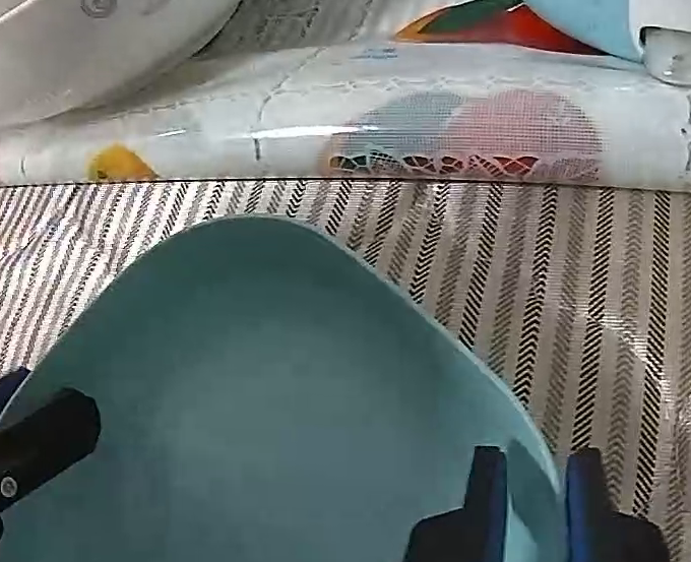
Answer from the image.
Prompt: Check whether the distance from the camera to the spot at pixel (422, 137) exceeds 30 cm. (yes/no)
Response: No

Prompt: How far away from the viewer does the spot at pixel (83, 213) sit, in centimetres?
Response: About 23.6 cm

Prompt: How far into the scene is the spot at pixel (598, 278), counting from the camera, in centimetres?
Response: About 15.3 cm

